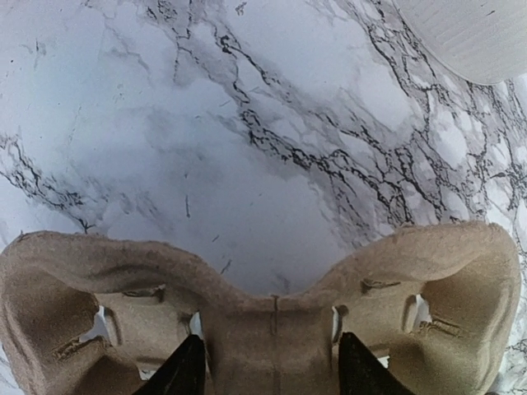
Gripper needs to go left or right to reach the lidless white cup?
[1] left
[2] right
2
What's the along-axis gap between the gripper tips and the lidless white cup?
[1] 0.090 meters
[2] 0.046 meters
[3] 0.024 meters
2
